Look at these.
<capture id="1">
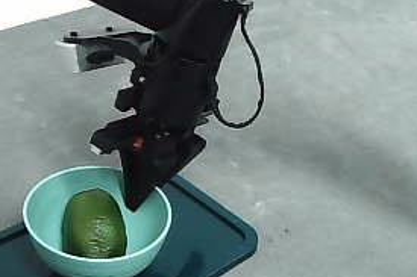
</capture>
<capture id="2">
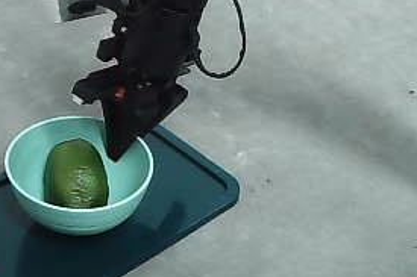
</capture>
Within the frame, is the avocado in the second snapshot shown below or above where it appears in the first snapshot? above
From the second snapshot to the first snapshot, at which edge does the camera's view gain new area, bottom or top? top
